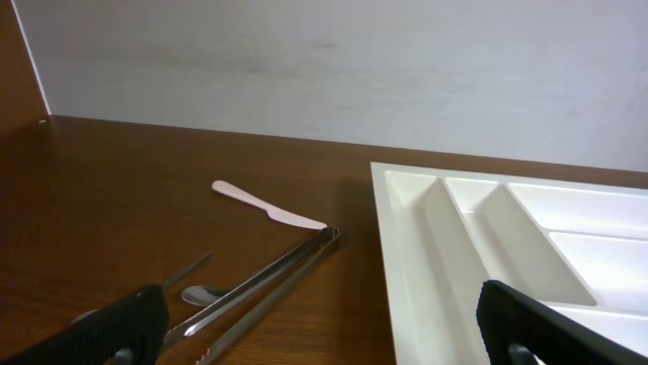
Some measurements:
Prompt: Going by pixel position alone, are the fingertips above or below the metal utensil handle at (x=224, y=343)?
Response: Above.

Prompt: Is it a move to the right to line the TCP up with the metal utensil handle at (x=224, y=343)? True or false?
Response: False.

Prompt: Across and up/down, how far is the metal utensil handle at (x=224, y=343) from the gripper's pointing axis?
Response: Left 7.8 centimeters, then down 15.1 centimeters.

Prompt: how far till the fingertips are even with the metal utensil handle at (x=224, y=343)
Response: Roughly 10.3 centimeters.

